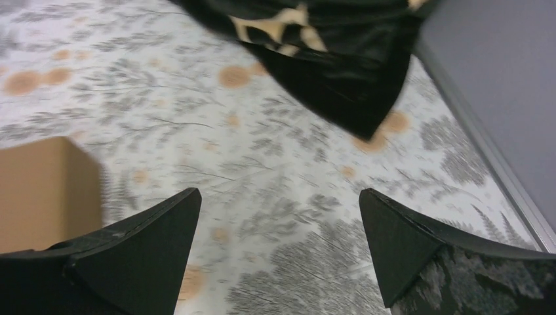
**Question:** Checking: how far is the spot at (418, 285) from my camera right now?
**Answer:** 87 millimetres

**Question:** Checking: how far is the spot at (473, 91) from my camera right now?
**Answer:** 353 millimetres

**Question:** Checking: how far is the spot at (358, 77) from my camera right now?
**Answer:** 346 millimetres

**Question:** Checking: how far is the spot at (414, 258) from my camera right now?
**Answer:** 90 millimetres

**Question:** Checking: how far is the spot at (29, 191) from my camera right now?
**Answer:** 224 millimetres

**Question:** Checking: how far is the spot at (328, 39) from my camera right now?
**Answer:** 328 millimetres

